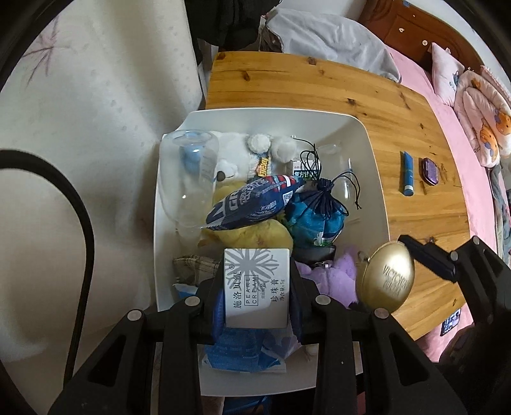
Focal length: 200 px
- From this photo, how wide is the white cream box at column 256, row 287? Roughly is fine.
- 3 cm.
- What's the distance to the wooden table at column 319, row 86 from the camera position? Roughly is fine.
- 31 cm.
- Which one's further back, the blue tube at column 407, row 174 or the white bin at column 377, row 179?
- The blue tube.
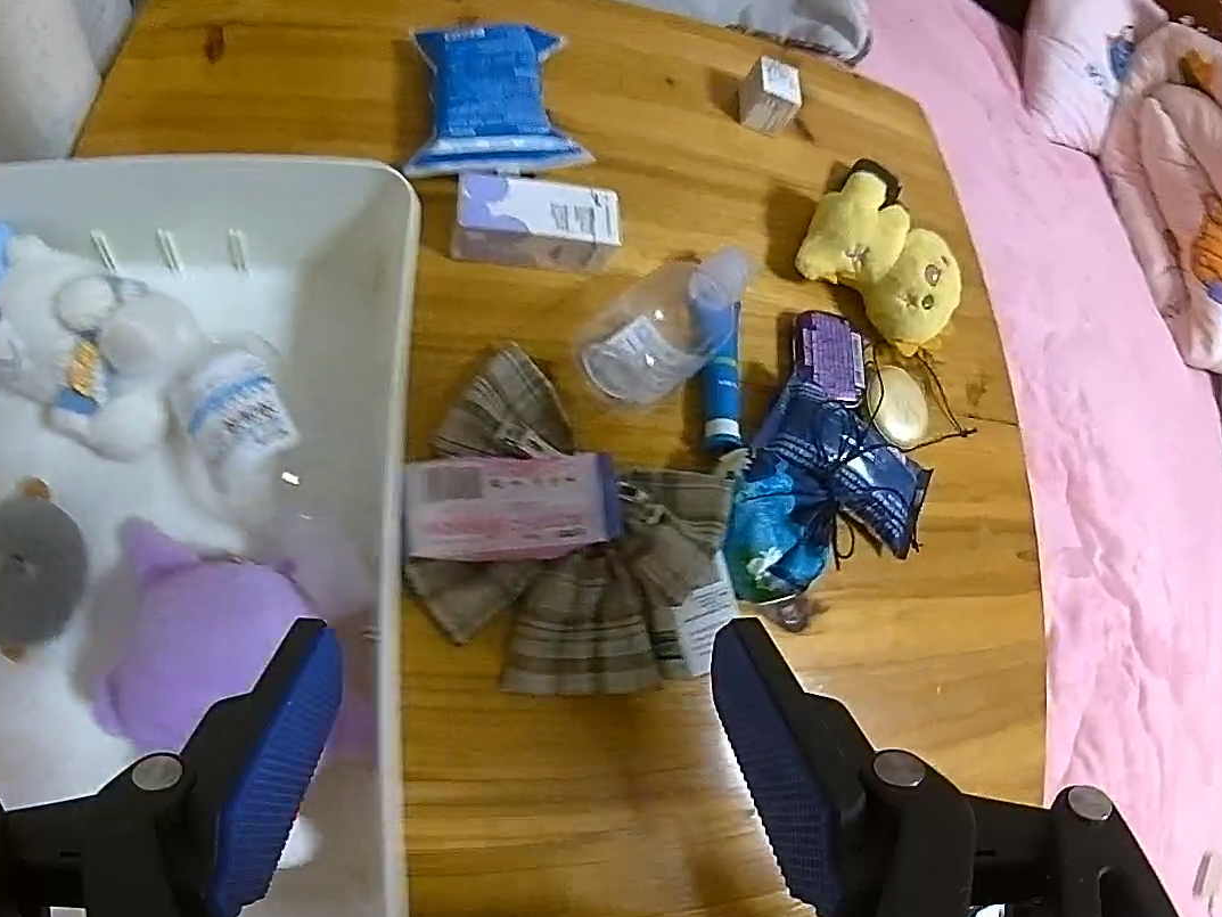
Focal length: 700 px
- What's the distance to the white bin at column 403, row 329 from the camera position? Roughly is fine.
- 24 cm.
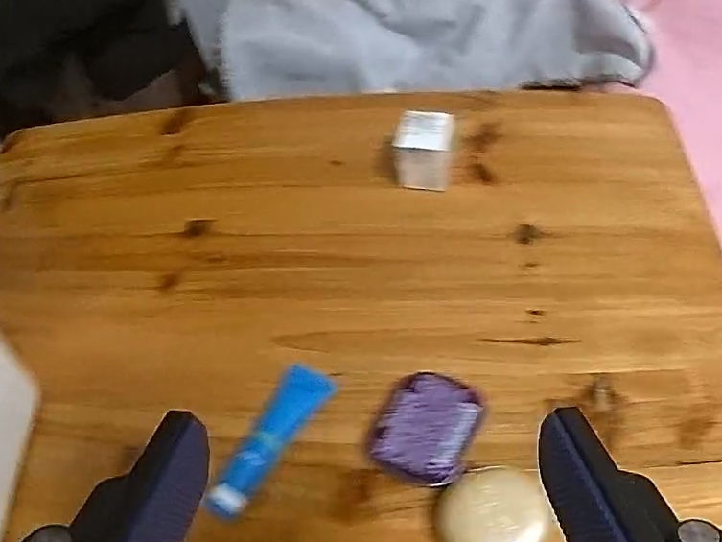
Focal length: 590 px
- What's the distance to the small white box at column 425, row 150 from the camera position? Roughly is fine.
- 37 cm.
